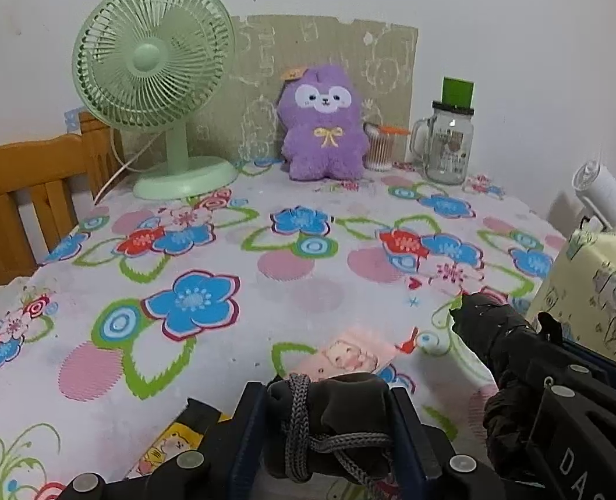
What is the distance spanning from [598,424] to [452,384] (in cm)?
17.1

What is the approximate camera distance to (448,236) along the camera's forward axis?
15.89 inches

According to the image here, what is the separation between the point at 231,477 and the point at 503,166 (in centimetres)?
84.1

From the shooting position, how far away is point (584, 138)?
69.0 centimetres

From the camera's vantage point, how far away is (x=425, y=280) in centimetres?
32.0

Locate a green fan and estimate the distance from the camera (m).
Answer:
[157,68], 0.371 m

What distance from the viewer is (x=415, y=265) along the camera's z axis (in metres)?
0.34

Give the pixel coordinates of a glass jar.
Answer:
(448, 144)

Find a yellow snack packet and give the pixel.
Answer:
(172, 447)

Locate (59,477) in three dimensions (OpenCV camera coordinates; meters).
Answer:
(-0.150, 0.125, 0.140)

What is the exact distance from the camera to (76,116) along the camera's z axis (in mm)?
567

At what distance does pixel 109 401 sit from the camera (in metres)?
0.19

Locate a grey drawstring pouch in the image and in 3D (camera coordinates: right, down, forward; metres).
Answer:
[329,421], at (0.006, 0.051, 0.098)

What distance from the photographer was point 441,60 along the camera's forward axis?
0.61 metres

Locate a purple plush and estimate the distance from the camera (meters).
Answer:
[320, 126], 0.536 meters

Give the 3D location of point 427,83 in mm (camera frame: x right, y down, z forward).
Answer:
(228, -337, 630)

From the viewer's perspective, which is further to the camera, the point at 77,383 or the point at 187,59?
the point at 187,59

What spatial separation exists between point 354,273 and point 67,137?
1.989 ft

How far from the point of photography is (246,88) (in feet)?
2.00

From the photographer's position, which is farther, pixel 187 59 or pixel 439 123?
pixel 439 123

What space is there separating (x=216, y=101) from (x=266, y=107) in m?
0.09

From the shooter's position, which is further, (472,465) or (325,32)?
(325,32)
